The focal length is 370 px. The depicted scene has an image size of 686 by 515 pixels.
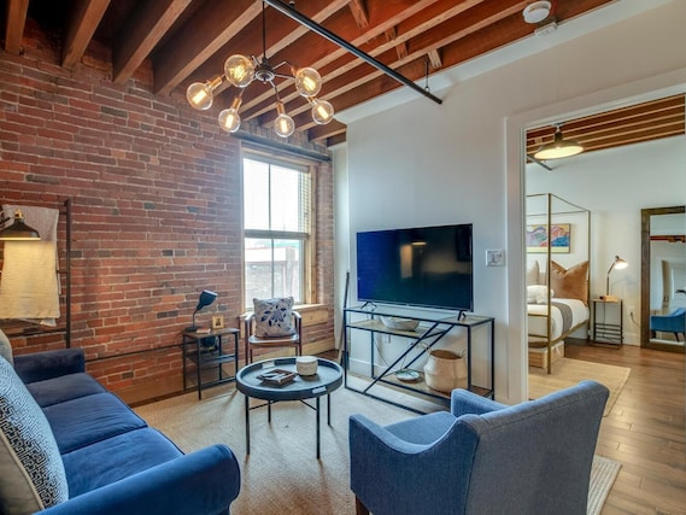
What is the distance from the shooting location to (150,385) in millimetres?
3270

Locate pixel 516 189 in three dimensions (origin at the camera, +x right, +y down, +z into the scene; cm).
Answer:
(135, -52, 286)

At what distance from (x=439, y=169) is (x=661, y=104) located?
219 cm

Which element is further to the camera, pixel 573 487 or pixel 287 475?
pixel 287 475

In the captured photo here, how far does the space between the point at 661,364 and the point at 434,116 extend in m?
3.78

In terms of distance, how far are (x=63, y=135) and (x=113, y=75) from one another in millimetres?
667

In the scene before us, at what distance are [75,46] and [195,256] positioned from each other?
6.06ft

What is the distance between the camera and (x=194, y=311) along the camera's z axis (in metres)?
3.52

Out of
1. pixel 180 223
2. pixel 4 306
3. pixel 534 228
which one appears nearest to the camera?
pixel 4 306

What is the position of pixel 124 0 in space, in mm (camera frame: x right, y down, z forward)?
(-1548, -1820, 2570)

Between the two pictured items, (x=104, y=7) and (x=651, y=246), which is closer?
(x=104, y=7)

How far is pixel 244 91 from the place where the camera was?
3.55m

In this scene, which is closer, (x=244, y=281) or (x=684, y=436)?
(x=684, y=436)

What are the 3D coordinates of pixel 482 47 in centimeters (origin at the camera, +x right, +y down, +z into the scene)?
(104, -156, 273)

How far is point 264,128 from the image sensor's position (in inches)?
161

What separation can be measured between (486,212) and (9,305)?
3.62m

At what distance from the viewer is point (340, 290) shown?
15.9 feet

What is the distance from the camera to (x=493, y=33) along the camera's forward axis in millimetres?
2658

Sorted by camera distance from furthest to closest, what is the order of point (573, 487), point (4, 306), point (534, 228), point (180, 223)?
point (534, 228), point (180, 223), point (4, 306), point (573, 487)

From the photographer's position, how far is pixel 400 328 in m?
3.23

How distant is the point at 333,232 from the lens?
4.88 meters

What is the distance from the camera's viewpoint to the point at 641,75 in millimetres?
2318

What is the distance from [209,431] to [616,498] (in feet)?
8.12
